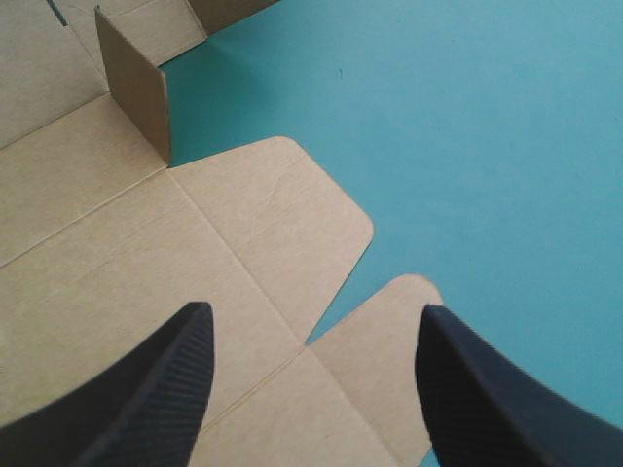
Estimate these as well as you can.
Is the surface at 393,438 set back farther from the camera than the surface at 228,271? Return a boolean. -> False
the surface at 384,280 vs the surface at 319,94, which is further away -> The surface at 319,94.
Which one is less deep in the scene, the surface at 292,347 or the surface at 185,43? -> The surface at 292,347.
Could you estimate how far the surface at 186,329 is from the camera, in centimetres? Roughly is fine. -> About 10 cm.
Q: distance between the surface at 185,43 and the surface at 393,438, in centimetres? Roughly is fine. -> About 37 cm.
